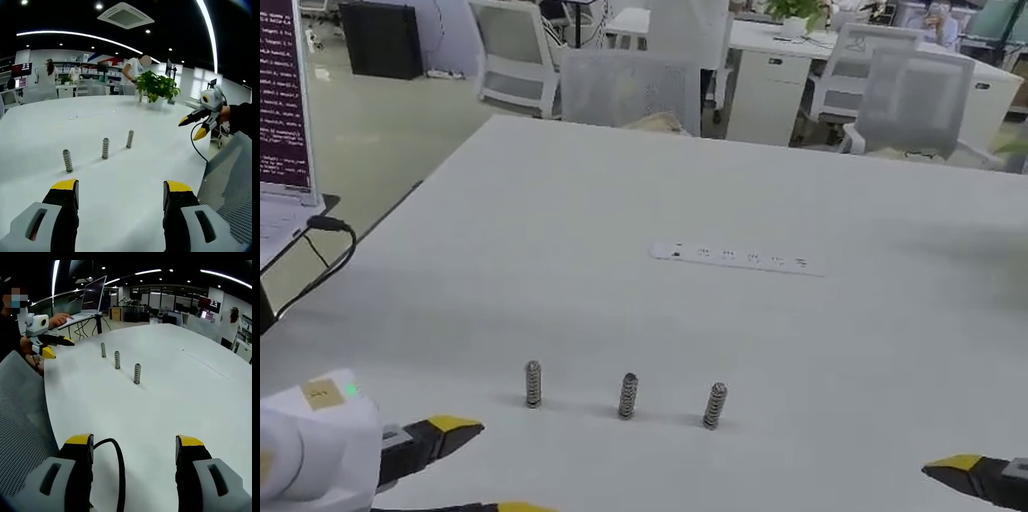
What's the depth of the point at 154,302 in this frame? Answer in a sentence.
The point at 154,302 sits 4.644 meters from the camera.

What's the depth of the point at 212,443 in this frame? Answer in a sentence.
The point at 212,443 sits 0.158 meters from the camera.

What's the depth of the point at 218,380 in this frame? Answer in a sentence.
The point at 218,380 sits 0.309 meters from the camera.

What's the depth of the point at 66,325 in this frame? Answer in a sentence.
The point at 66,325 sits 0.458 meters from the camera.

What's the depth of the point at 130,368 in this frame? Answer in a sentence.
The point at 130,368 sits 0.355 meters from the camera.

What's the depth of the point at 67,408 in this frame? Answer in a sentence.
The point at 67,408 sits 0.244 meters from the camera.

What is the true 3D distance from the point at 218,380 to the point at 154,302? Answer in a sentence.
The 3D distance between the point at 218,380 and the point at 154,302 comes to 6.388 meters.

